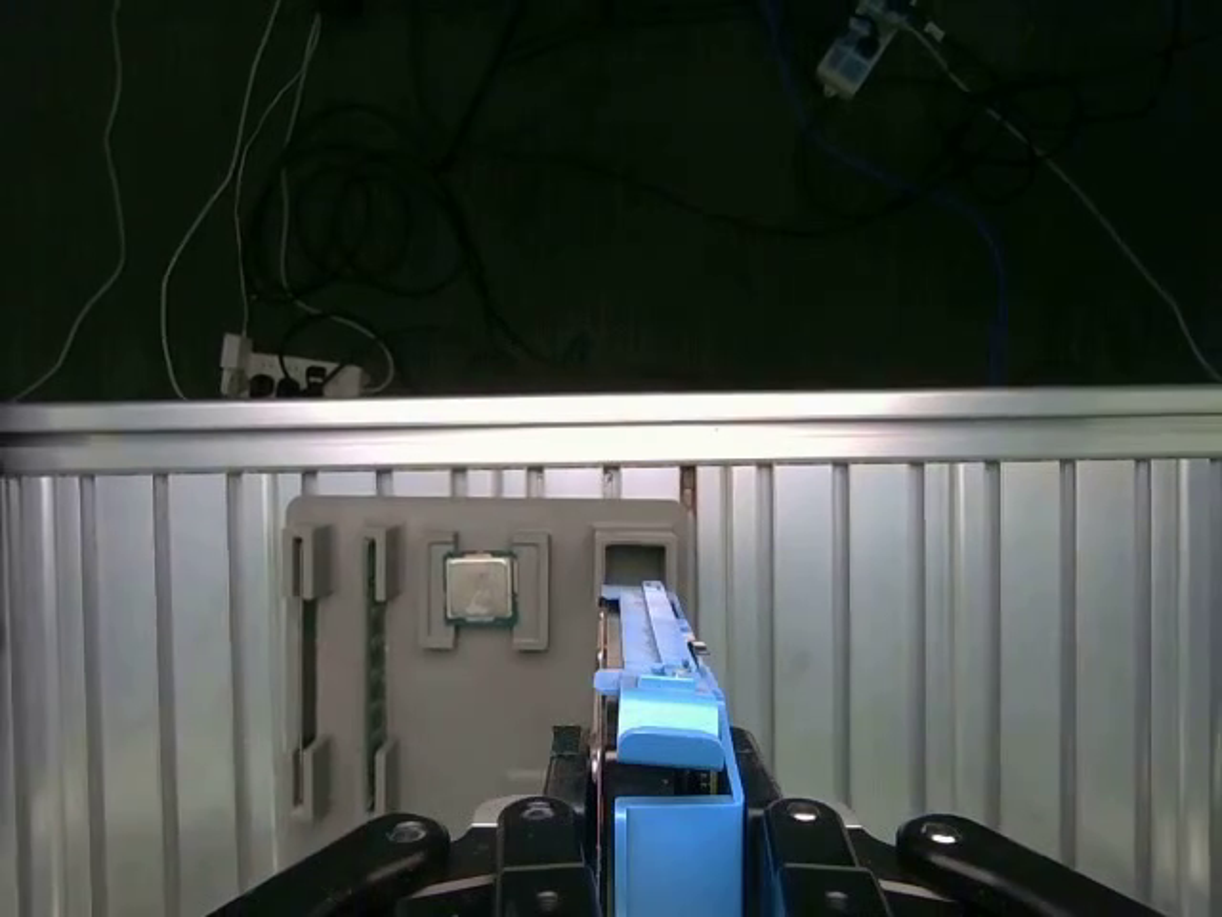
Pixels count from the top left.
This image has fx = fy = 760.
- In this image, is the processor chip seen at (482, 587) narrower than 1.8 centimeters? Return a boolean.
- False
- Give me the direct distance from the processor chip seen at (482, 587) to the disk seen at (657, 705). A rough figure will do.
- 25 centimeters
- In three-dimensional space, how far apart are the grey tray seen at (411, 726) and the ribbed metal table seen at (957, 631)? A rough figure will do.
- 29 centimeters
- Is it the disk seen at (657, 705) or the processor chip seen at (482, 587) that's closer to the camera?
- The disk
